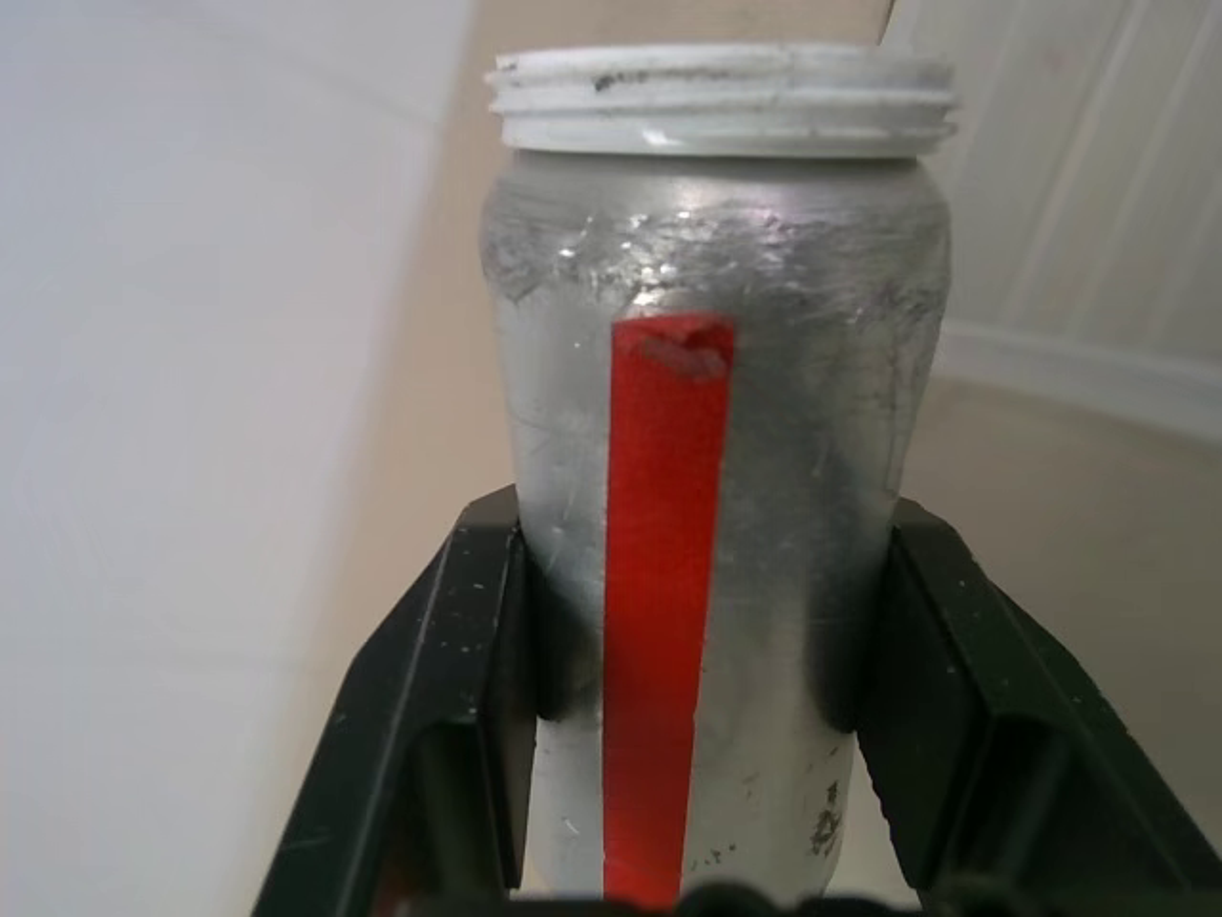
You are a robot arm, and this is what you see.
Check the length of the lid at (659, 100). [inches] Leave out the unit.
1.5
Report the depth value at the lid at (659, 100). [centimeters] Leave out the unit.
5.7
